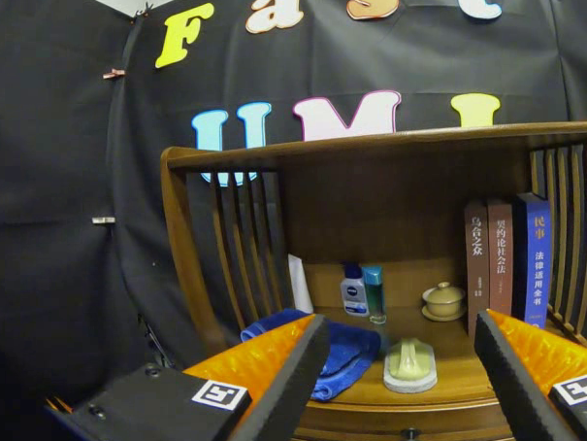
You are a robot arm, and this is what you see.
Measured from the camera, the farther of the scrub brush at <410, 365> and the lidded cup at <443, 300> is the lidded cup.
The distance of the lidded cup at <443, 300> from the scrub brush at <410, 365> is about 19.7cm.
Measured from the camera, the closer of pixel <295, 356> and the countertop at <461, 383> is pixel <295, 356>.
